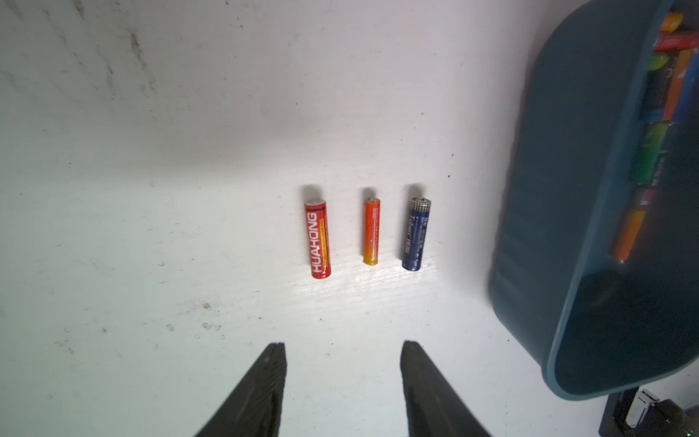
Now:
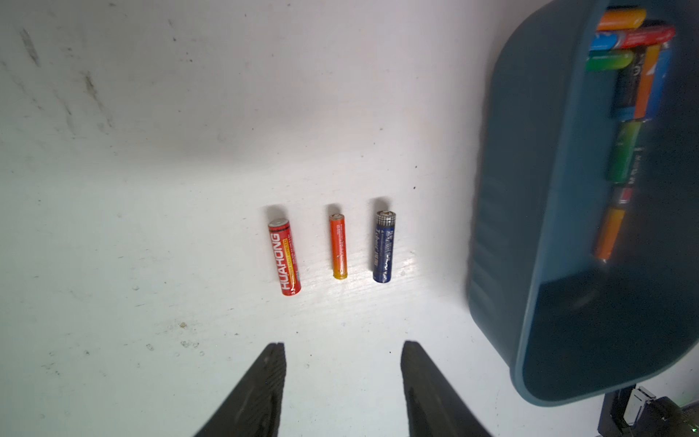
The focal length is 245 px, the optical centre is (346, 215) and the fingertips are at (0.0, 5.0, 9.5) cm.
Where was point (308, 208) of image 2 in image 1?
[343, 190]
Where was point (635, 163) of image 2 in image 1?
[659, 165]
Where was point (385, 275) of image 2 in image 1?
[416, 263]
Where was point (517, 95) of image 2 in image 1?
[565, 86]
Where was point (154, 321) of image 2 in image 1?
[177, 300]
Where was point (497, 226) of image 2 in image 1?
[534, 217]
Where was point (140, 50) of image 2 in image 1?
[191, 11]
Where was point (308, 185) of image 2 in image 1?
[346, 166]
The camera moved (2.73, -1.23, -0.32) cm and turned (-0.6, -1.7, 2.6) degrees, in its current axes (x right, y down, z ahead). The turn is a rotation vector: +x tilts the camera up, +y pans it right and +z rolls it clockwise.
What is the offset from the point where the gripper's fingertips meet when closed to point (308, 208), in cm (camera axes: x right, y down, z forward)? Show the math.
Same point in image 1: (343, 190)
Lens distortion: small
Corrected for the turn = (343, 190) rotated by (0.6, 1.7, -2.6) degrees = (349, 187)
Disparity in x = 349 - 308 = 41 px
Pixels from centre = 349 - 346 = 3 px
Depth = (focal length * move right - pixels from centre * move ahead) / disparity = (245 * 2.73 - 3 * (-0.32)) / 41 = (668.85 - (-0.96)) / 41 = 669.81 / 41 = 16.3 cm
Right of the camera = (x - centre x) * depth / focal length = (308 - 346) * 16.3 / 245 = -2.5 cm
Down from the camera = (y - centre y) * depth / focal length = (208 - 215) * 16.3 / 245 = -0.5 cm
From the fingertips = (right, down, depth) - fingertips = (-2.5, -0.5, 16.3) - (0.0, 5.0, 9.5) = (-2.5, -5.5, 6.8) cm
Between the fingers? no
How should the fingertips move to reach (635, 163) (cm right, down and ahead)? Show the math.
Same point in image 1: (659, 165)
Lens distortion: small
Corrected for the turn = (659, 165) rotated by (0.6, 1.7, -2.6) degrees = (677, 145)
Disparity in x = 677 - 635 = 42 px
Pixels from centre = 677 - 346 = 331 px
Depth = (focal length * move right - pixels from centre * move ahead) / disparity = (245 * 2.73 - 331 * (-0.32)) / 42 = (668.85 - (-105.92)) / 42 = 774.77 / 42 = 18.4 cm
Right of the camera ≈ 21.8 cm
Down from the camera ≈ -3.7 cm
From the fingertips = (right, down, depth) - fingertips = (21.8, -3.7, 18.4) - (0.0, 5.0, 9.5) = (21.8, -8.7, 8.9) cm
Between the fingers? no
